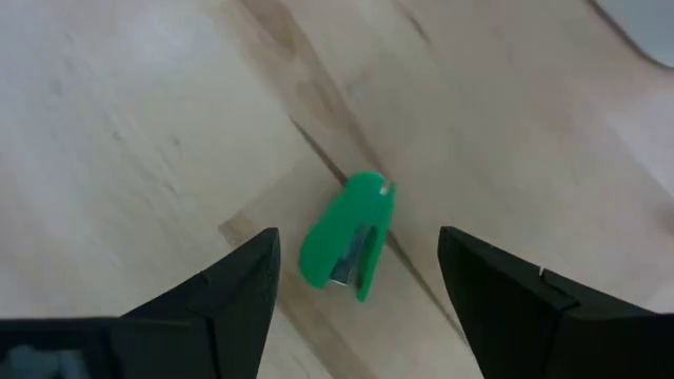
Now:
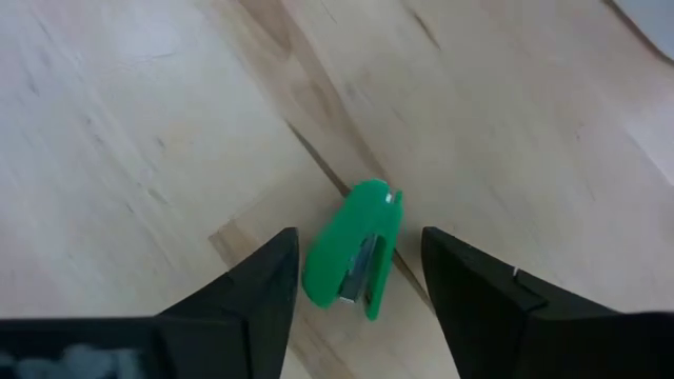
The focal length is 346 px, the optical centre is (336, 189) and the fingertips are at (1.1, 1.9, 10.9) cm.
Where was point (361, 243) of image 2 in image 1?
[354, 232]
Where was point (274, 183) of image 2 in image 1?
[278, 175]
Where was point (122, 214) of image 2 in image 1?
[139, 205]
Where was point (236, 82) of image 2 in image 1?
[244, 82]
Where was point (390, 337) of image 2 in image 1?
[386, 315]
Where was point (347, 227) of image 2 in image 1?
[344, 213]
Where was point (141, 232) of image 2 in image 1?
[157, 221]
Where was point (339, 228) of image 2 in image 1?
[337, 214]
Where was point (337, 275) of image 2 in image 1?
[330, 260]
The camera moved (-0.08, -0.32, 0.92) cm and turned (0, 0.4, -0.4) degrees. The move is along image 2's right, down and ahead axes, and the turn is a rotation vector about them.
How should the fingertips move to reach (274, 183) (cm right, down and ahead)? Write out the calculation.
Same point in image 1: (278, 175)
Lens distortion: small
Without the rotation = (278, 175) rotated by (0, -0.4, 0.4) degrees = (276, 175)
Disparity in y = 175 - 183 = -8 px, too small to triangulate
Depth by eye ≈ 11.1 cm
Right of the camera = (x - centre x) * depth / focal length = (274 - 336) * 11.1 / 346 = -2.0 cm
Down from the camera = (y - centre y) * depth / focal length = (183 - 189) * 11.1 / 346 = -0.2 cm
Offset = (right, down, depth) - fingertips = (-2.0, -0.2, 11.1) - (1.1, 1.9, 10.9) = (-3.1, -2.1, 0.2) cm
Between the fingers? no
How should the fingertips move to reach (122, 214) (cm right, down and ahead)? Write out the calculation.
Same point in image 1: (139, 205)
Lens distortion: small
Without the rotation = (139, 205) rotated by (0, -0.4, 0.4) degrees = (136, 204)
Disparity in x = 136 - 122 = 14 px
Pixels from centre = 136 - 336 = -200 px
Depth = (focal length * move right - pixels from centre * move ahead) / disparity = (346 * (-0.08) - (-200) * 0.92) / 14 = (-27.68 - (-184)) / 14 = 156.32 / 14 = 11.2 cm
Right of the camera = (x - centre x) * depth / focal length = (122 - 336) * 11.2 / 346 = -6.9 cm
Down from the camera = (y - centre y) * depth / focal length = (214 - 189) * 11.2 / 346 = 0.8 cm
Offset = (right, down, depth) - fingertips = (-6.9, 0.8, 11.2) - (1.1, 1.9, 10.9) = (-8.0, -1.1, 0.3) cm
Between the fingers? no
